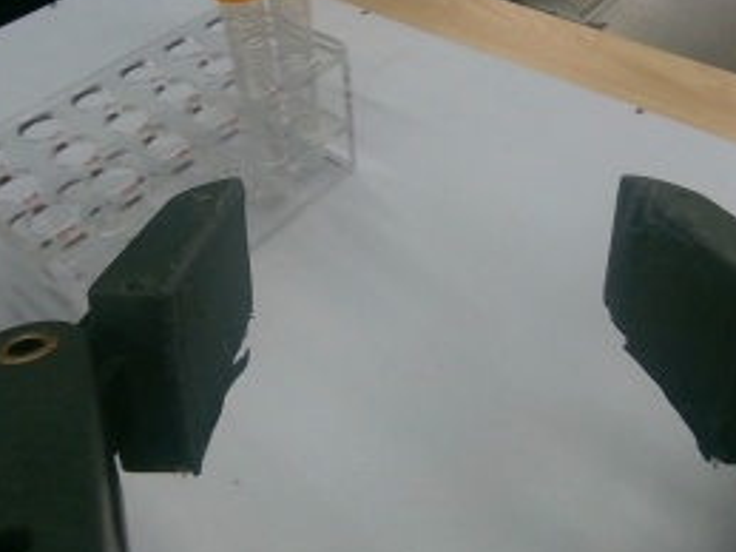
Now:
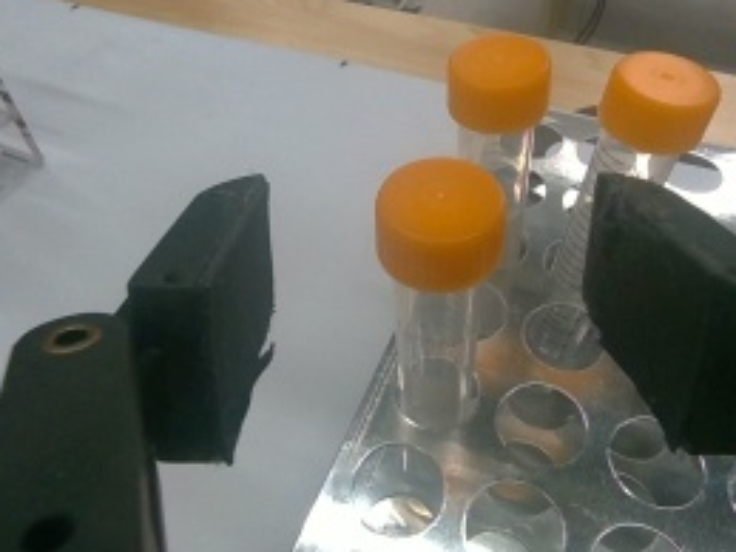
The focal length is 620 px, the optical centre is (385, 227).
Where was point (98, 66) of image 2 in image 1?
[392, 78]
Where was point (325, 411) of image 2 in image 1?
[654, 486]
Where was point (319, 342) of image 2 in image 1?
[641, 412]
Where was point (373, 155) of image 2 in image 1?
hidden
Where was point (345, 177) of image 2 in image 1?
hidden
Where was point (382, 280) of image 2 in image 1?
hidden
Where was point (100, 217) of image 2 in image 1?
[411, 235]
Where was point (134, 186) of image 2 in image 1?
[440, 208]
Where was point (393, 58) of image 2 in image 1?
[676, 108]
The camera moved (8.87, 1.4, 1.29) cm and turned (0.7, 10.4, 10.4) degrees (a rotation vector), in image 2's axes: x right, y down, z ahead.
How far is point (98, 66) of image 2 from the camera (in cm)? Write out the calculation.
Same point in image 1: (392, 78)
Lens distortion: small
Without the rotation = (392, 78) rotated by (-0.7, -10.4, -10.4) degrees = (252, 95)
Shift in x = 252 − 98 = 154 px
Pixels from centre = 252 − 385 = -133 px
Depth = (focal length × move right − pixels from centre × move ahead) ÷ shift = (620 × 8.87 − (-133) × 1.29) ÷ 154 = (5499.4 − (-171.57)) ÷ 154 = 5670.97 ÷ 154 = 36.8 cm
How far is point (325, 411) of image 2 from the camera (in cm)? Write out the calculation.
Same point in image 1: (654, 486)
Lens distortion: small
Without the rotation = (654, 486) rotated by (-0.7, -10.4, -10.4) degrees = (570, 438)
Shift in x = 570 − 325 = 245 px
Pixels from centre = 570 − 385 = 185 px
Depth = (focal length × move right − pixels from centre × move ahead) ÷ shift = (620 × 8.87 − 185 × 1.29) ÷ 245 = (5499.4 − 238.65) ÷ 245 = 5260.75 ÷ 245 = 21.5 cm
